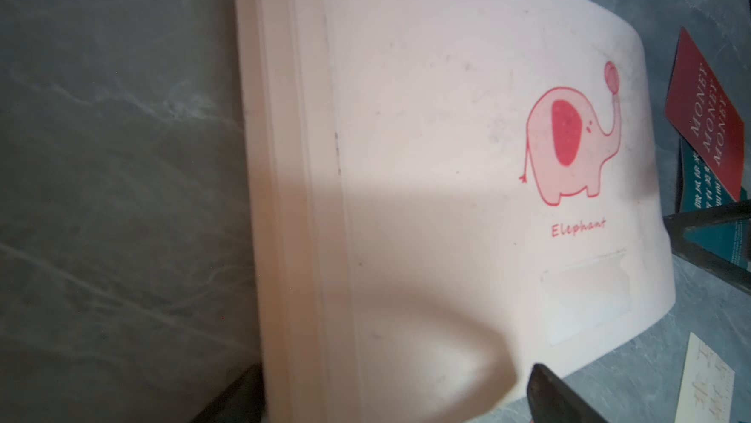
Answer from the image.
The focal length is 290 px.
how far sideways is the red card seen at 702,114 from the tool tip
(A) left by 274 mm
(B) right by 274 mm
B
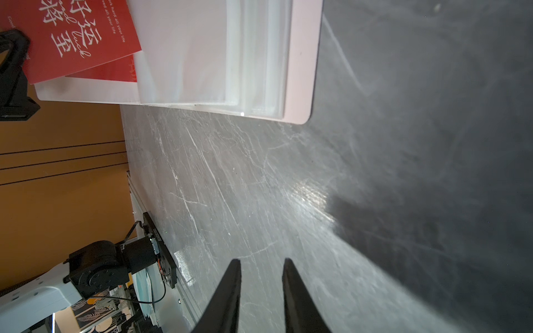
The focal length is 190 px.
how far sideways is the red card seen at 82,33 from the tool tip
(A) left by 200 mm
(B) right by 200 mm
A
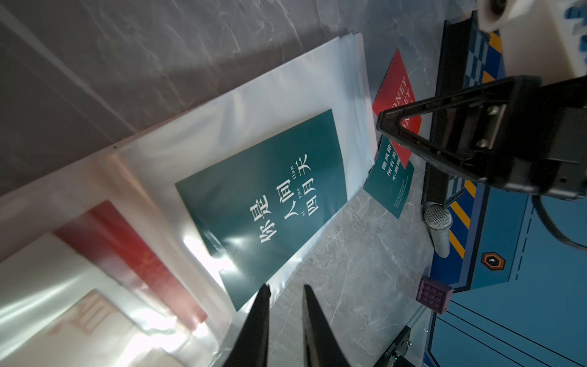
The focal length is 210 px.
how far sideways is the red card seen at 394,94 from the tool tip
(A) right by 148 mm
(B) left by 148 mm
A
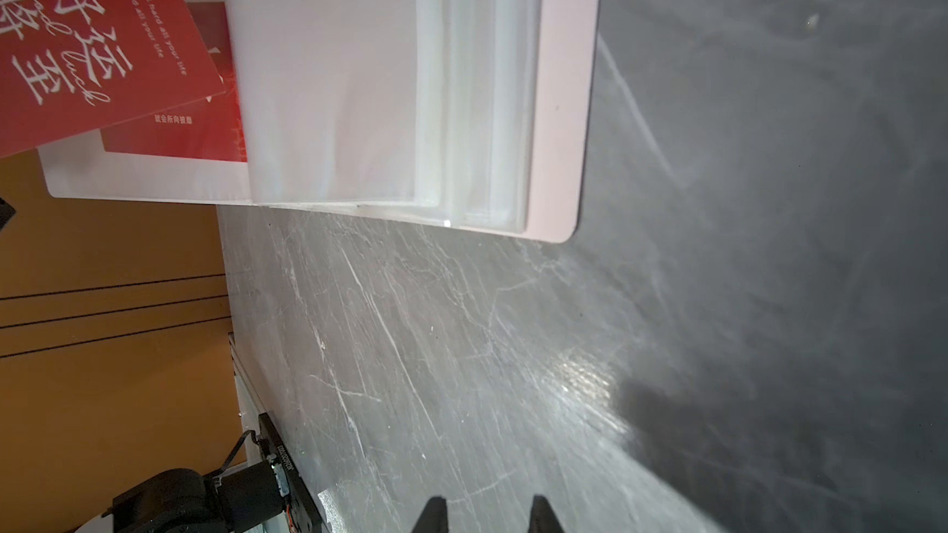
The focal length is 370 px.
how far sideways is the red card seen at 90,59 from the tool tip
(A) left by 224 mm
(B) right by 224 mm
A
